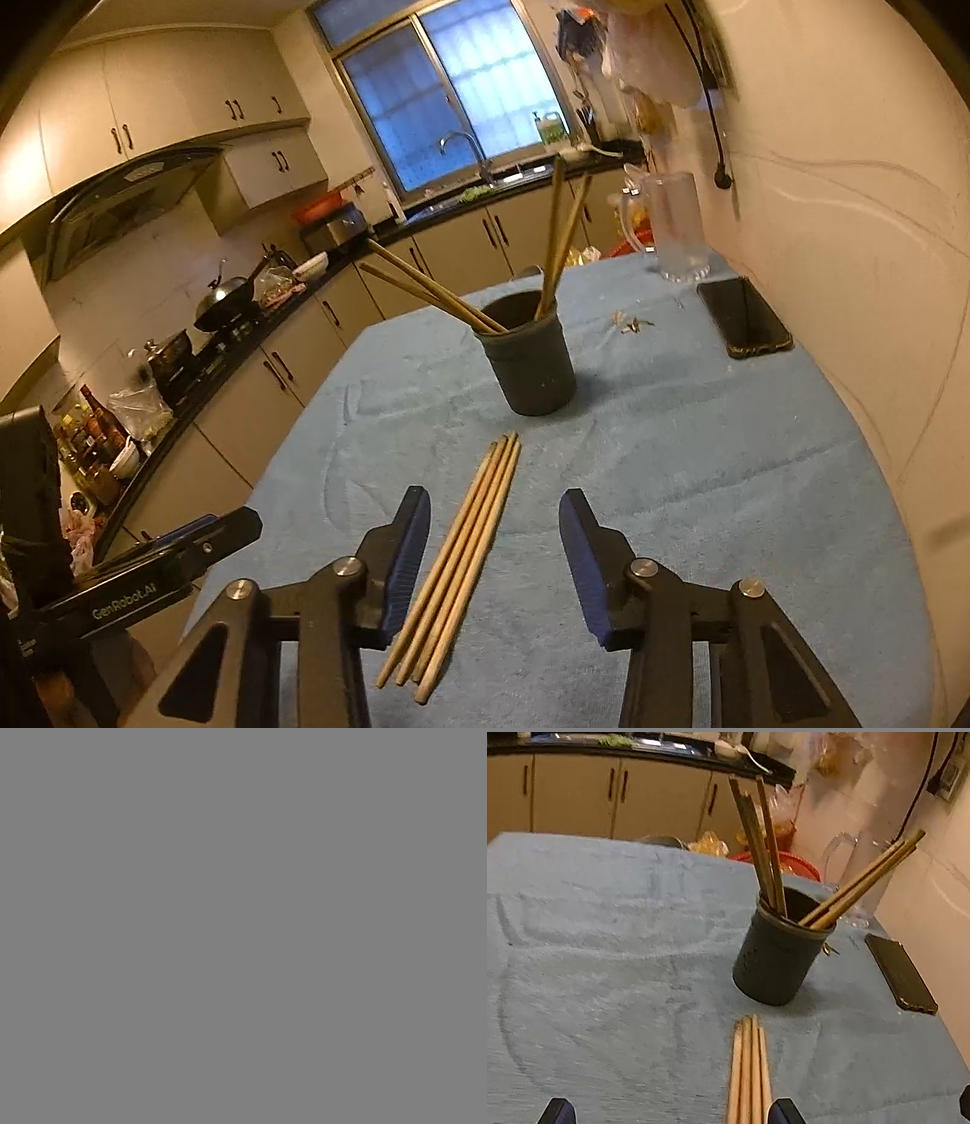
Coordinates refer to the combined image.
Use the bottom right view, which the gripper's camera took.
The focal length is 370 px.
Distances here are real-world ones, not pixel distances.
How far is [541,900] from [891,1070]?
44.9 cm

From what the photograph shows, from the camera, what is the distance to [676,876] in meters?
0.558

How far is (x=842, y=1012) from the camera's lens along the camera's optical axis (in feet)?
1.326

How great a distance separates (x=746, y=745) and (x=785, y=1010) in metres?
1.759

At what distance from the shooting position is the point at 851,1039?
0.370m

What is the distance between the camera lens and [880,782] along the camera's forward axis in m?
0.889

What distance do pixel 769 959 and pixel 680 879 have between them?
0.834 ft

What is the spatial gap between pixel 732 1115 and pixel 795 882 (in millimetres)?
508

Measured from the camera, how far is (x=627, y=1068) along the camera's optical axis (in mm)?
260

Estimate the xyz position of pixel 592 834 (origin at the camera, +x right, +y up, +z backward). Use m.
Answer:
(-0.568, 0.427, -1.508)

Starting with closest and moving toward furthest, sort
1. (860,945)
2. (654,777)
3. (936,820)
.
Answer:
1. (860,945)
2. (936,820)
3. (654,777)

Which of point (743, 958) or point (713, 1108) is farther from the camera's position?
point (743, 958)

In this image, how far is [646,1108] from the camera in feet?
0.772

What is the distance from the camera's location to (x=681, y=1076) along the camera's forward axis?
0.269 m

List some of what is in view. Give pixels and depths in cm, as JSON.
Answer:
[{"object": "blue cloth table", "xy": [549, 989], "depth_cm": 30.2}, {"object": "dark holder cup", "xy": [779, 964], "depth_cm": 34.8}]

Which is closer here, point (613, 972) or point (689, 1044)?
point (689, 1044)

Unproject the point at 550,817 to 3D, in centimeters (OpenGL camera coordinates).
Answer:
(-73.4, 51.1, -142.5)

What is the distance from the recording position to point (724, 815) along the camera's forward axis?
1.547 meters
